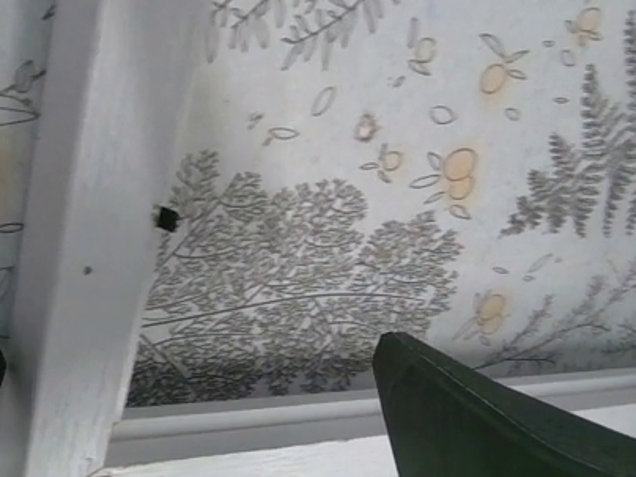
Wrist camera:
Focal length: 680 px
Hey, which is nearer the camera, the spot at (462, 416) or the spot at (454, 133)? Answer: the spot at (462, 416)
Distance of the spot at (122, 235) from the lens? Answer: 13.2 cm
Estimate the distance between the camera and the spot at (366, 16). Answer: 16.1 cm
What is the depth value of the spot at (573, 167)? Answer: 22.7 cm
